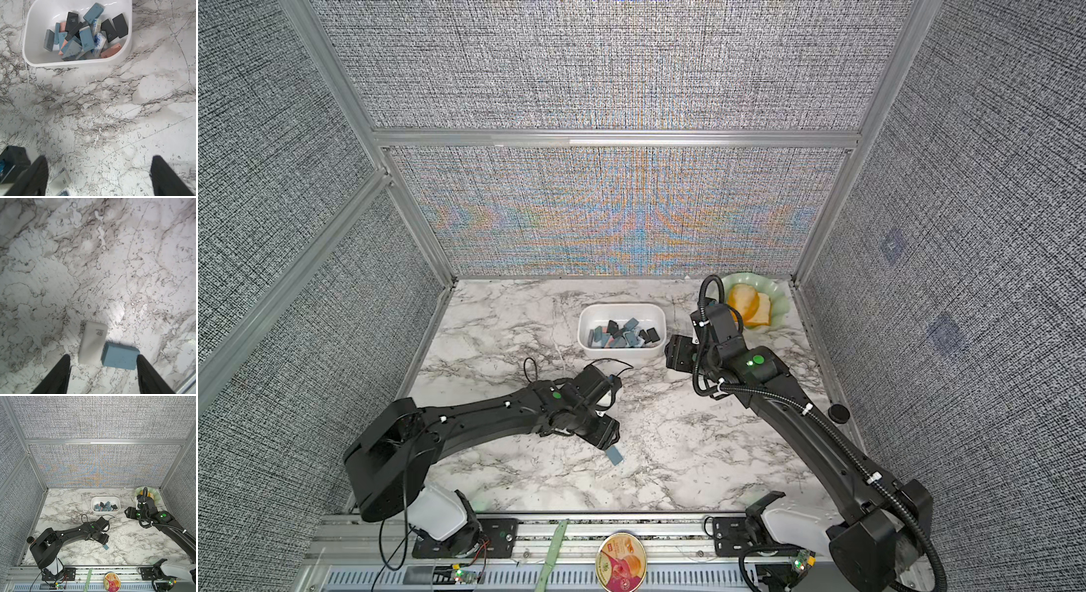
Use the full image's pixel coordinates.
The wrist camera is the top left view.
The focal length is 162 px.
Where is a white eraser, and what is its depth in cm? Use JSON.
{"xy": [60, 181], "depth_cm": 33.1}
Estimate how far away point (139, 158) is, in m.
0.290
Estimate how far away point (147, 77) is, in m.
0.315
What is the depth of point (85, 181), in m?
0.316
